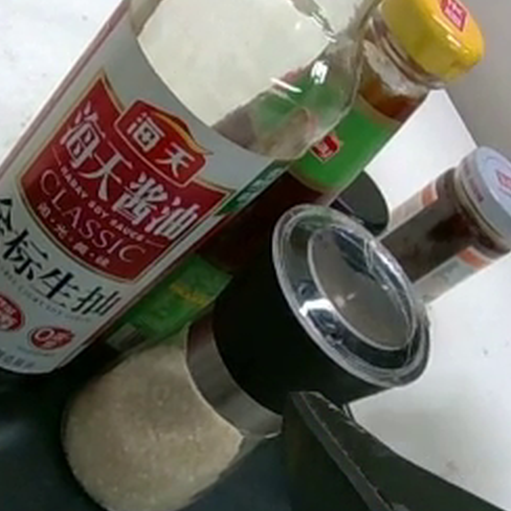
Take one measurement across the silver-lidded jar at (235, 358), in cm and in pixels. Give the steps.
Real span ≈ 13.4 cm
Edges: (67, 452), (399, 269)
Span in the image = sqrt((399 - 67)^2 + (452 - 269)^2) = 379 px
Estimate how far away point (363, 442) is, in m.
0.113
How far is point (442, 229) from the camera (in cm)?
47.4
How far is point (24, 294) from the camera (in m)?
0.256
